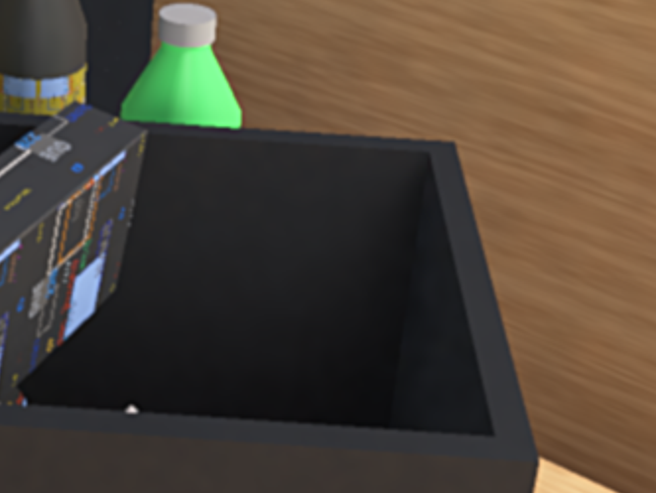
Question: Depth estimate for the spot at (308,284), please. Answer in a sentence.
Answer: From where the picture was taken, the spot at (308,284) is about 84.3 centimetres away.

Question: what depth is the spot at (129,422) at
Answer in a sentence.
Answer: From where the picture was taken, the spot at (129,422) is about 59.0 centimetres away.

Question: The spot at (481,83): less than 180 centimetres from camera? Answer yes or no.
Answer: yes

